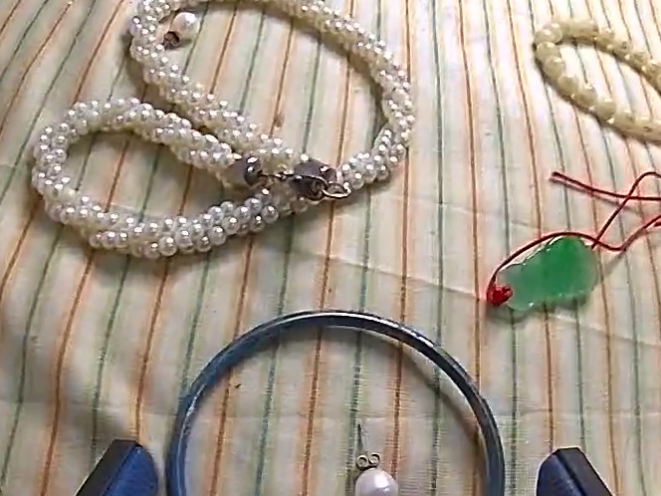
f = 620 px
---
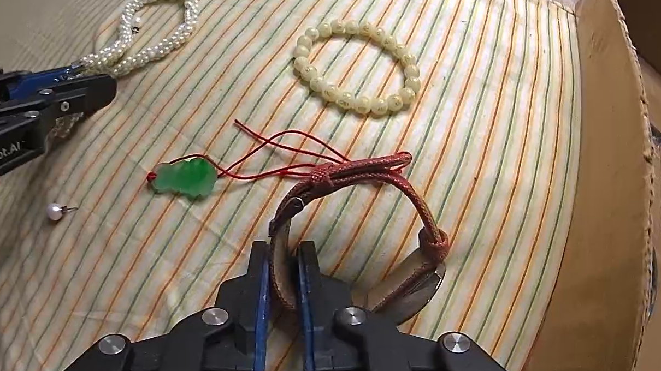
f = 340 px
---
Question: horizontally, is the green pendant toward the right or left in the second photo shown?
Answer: left

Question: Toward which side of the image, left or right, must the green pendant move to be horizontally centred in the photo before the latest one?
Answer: left

